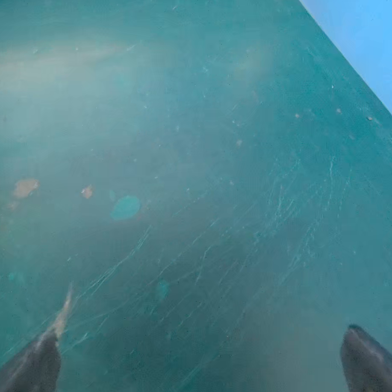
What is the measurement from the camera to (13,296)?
0.535 ft

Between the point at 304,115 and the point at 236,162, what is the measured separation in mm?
80

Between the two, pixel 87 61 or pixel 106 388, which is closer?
pixel 106 388

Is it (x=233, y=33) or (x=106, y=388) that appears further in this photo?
(x=233, y=33)

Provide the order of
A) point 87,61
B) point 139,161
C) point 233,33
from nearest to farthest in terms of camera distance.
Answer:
point 139,161
point 87,61
point 233,33

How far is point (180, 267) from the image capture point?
178 mm

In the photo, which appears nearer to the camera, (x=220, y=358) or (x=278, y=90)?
(x=220, y=358)

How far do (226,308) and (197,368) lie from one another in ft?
0.109

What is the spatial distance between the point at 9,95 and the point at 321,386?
28.6 centimetres

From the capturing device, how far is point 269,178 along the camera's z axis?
0.694ft

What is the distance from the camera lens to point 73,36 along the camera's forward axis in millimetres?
269

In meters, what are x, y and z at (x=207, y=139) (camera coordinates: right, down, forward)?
(0.010, -0.042, 0.224)

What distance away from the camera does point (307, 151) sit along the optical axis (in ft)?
0.743

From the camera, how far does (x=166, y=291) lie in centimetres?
17.1

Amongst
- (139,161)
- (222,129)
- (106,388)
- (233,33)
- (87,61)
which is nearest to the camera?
(106,388)

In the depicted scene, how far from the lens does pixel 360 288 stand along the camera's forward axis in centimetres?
18.1

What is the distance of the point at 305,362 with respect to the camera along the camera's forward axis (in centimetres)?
16.1

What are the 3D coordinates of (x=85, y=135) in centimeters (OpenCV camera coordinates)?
(-8.4, -4.3, 21.7)

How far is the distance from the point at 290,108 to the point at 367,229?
0.110 metres

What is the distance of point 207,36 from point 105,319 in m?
0.255

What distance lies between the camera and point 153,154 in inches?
8.41

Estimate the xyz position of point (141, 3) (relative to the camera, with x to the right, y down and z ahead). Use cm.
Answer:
(-5.9, -19.5, 30.4)

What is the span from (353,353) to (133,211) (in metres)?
0.139
